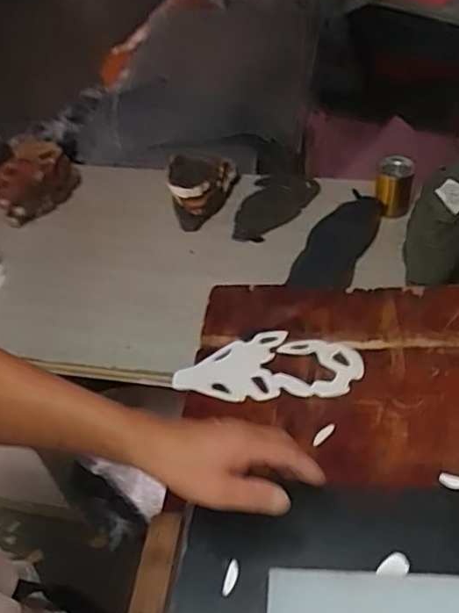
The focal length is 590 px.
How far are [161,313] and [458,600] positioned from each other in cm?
69.5

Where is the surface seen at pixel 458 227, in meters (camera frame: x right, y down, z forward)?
(0.348, -0.119, 0.890)

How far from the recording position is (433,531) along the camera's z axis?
56.6cm

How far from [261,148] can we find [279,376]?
4.023 feet

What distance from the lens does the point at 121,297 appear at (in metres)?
1.11

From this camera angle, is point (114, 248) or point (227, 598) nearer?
point (227, 598)

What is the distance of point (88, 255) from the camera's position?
120.3 cm

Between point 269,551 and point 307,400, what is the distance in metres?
0.19

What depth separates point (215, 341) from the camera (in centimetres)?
79.7

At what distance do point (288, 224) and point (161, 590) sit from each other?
815mm

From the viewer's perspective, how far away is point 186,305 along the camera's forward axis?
3.451 feet

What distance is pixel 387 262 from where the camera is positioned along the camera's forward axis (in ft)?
3.58

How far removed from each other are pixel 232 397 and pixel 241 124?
129.0cm

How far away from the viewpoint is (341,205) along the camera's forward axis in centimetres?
120.3

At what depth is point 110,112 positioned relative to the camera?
199.7cm

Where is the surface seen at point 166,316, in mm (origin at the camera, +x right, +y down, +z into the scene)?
(-106, 20, 1042)

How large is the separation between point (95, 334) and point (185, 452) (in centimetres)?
57.6

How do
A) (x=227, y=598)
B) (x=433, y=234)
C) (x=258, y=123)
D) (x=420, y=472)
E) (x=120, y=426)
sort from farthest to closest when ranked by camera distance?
(x=258, y=123), (x=433, y=234), (x=420, y=472), (x=227, y=598), (x=120, y=426)

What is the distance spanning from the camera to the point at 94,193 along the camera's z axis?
53.76 inches

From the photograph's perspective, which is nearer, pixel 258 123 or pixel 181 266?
pixel 181 266

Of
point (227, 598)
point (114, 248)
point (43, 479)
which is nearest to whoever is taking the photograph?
point (227, 598)

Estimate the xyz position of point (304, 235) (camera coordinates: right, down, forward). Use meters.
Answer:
(0.149, -0.135, 1.169)

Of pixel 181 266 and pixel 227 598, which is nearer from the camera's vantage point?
pixel 227 598
